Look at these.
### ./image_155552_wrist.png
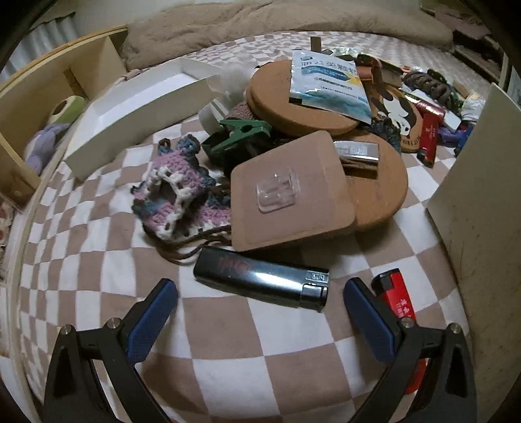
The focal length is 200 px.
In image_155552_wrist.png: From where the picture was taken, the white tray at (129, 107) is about 0.327m away.
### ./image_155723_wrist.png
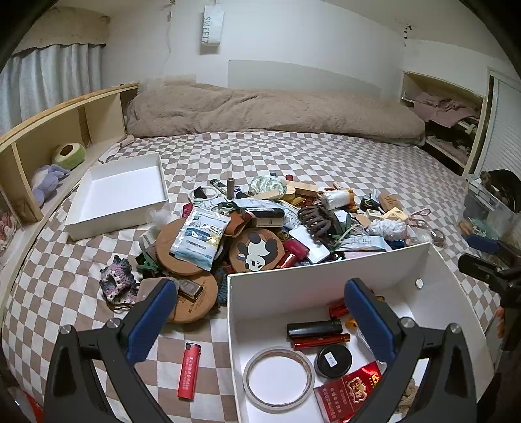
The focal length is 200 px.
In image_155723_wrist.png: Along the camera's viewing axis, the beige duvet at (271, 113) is 0.948m out.
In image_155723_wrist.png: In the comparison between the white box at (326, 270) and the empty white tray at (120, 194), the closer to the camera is the white box.
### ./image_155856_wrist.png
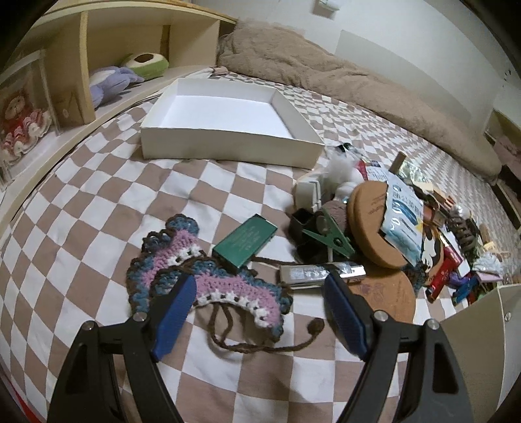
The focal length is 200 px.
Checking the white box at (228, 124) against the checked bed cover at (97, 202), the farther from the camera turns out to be the white box.
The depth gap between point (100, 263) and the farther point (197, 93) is 0.293m.
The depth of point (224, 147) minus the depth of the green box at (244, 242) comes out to 0.076m.
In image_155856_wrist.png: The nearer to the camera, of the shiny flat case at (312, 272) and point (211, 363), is point (211, 363).
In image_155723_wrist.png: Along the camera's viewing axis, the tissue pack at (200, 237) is 0.301m out.
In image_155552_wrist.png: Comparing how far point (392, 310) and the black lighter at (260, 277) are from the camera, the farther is the black lighter at (260, 277).
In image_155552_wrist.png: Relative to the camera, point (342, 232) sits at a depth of 0.096m.
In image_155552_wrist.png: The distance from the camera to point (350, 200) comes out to 0.092m.
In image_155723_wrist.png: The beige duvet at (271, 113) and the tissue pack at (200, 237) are 0.897m apart.
